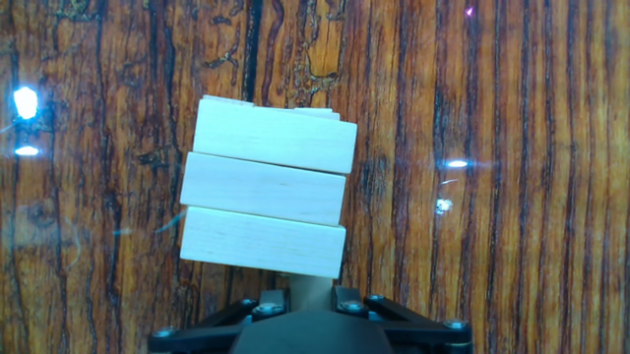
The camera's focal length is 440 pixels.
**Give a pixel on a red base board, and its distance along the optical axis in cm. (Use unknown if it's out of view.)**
unknown

**Find a pale block and give the pixel. (Use unknown if it's out of view.)**
(309, 281)

**What is the depth value of the spot at pixel (352, 281)?**
30.5 cm.

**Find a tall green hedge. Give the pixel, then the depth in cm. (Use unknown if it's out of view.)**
unknown

